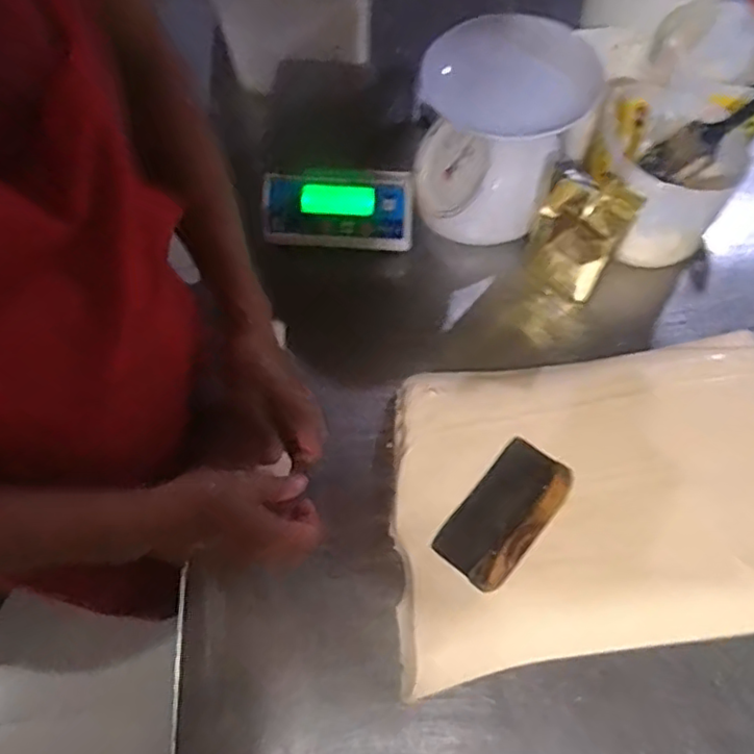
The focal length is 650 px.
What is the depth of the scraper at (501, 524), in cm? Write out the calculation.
Edge pixels: (550, 456), (458, 571)
Actual size ≈ 14.4 cm
Size in the image = √((550 - 458)² + (571 - 456)²) = 147 px
Depth = focal length · actual size / size in the image = 650 · 14.4 / 147 = 63.7 cm
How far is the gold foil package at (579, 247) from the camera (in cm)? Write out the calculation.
Edge pixels: (616, 177), (551, 291)
Actual size ≈ 14.7 cm
Size in the image = √((616 - 551)² + (291 - 177)²) = 131 px
Depth = focal length · actual size / size in the image = 650 · 14.7 / 131 = 72.9 cm
